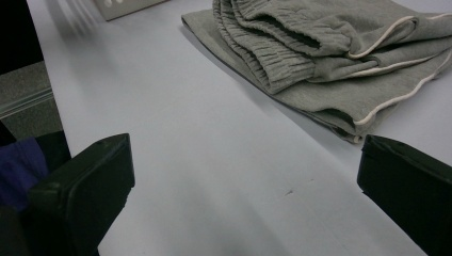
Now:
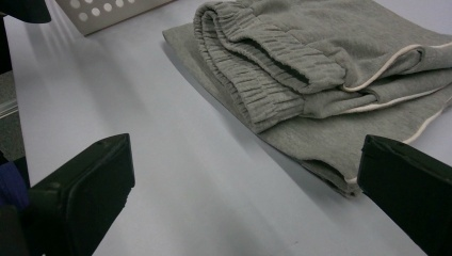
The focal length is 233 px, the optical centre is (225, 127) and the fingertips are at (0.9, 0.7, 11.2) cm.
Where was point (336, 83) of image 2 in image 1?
[342, 49]
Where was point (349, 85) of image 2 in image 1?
[353, 52]
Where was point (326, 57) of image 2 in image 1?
[333, 29]
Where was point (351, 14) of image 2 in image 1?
[352, 1]
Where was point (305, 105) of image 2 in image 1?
[315, 67]
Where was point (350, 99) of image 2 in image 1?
[354, 65]
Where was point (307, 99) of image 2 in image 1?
[317, 63]
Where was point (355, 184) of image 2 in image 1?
[362, 124]
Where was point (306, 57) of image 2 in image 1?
[315, 28]
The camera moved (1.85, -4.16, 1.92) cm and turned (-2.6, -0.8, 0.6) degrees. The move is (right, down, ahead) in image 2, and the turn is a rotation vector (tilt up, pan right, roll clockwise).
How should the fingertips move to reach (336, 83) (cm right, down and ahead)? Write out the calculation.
In image 1: (342, 49)
Lens distortion: small
Without the rotation = (342, 49) rotated by (2.6, 0.8, -0.6) degrees = (347, 35)
Shift in y = 35 - 83 = -48 px
Pixels from centre = 35 - 127 = -92 px
Depth = (focal length · move down - pixels from centre · move ahead) / shift = (233 · (-4.16) - (-92) · 1.92) / (-48) = (-969.28 - (-176.64)) / (-48) = -792.64 / (-48) = 16.5 cm
Right of the camera = (x - centre x) · depth / focal length = (336 - 225) · 16.5 / 233 = 7.9 cm
Down from the camera = (y - centre y) · depth / focal length = (83 - 127) · 16.5 / 233 = -3.1 cm
Offset = (right, down, depth) - fingertips = (7.9, -3.1, 16.5) - (0.9, 0.7, 11.2) = (7.0, -3.8, 5.3) cm
Between the fingers? no
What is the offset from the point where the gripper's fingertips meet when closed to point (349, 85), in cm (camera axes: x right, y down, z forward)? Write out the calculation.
In image 1: (353, 52)
Lens distortion: small
Without the rotation = (353, 52) rotated by (2.6, 0.8, -0.6) degrees = (359, 38)
Shift in y = 38 - 85 = -47 px
Pixels from centre = 38 - 127 = -89 px
Depth = (focal length · move down - pixels from centre · move ahead) / shift = (233 · (-4.16) - (-89) · 1.92) / (-47) = (-969.28 - (-170.88)) / (-47) = -798.4 / (-47) = 17.0 cm
Right of the camera = (x - centre x) · depth / focal length = (349 - 225) · 17.0 / 233 = 9.0 cm
Down from the camera = (y - centre y) · depth / focal length = (85 - 127) · 17.0 / 233 = -3.1 cm
Offset = (right, down, depth) - fingertips = (9.0, -3.1, 17.0) - (0.9, 0.7, 11.2) = (8.1, -3.8, 5.8) cm
Between the fingers? no
